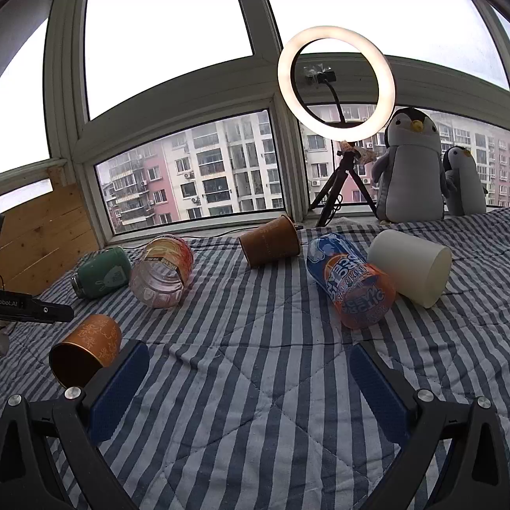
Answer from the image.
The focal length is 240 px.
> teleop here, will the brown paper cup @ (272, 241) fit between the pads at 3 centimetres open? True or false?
False
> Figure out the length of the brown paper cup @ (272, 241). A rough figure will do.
9 centimetres
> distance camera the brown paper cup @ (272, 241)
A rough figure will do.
38 centimetres
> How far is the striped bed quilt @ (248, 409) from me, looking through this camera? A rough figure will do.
18 centimetres
